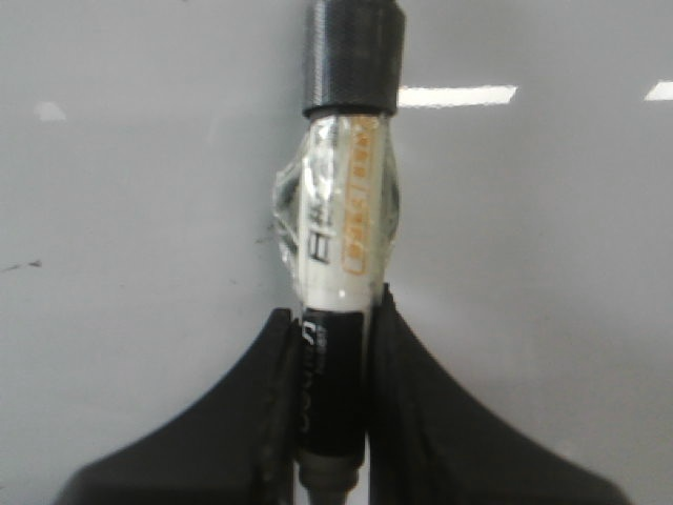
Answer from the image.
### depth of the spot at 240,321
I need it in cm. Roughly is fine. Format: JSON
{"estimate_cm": 14}

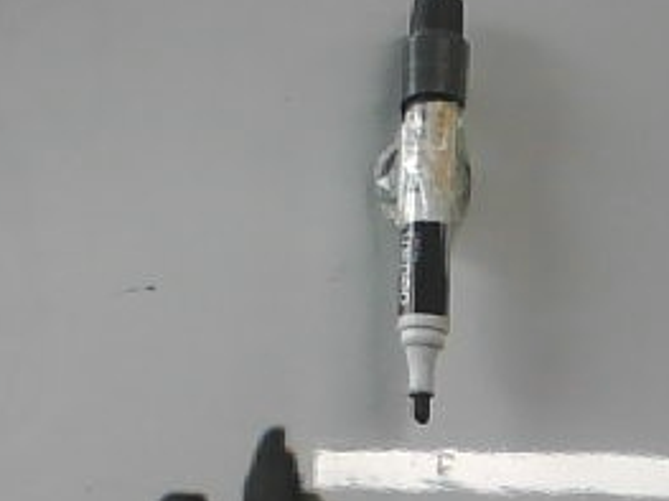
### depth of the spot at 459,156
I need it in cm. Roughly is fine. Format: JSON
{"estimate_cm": 37}

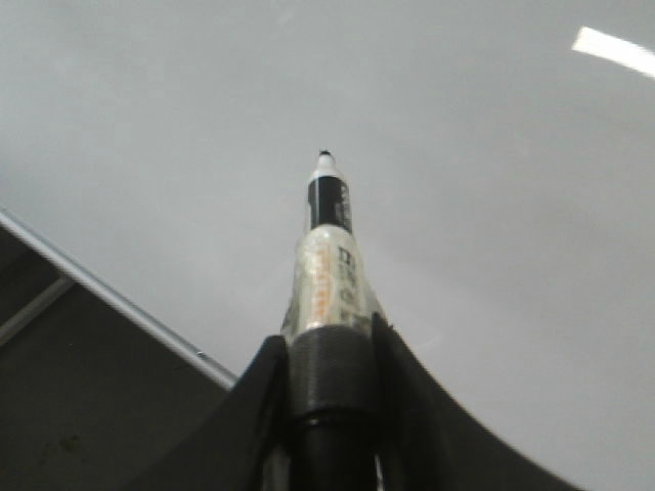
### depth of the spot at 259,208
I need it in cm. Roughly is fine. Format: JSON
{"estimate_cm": 38}

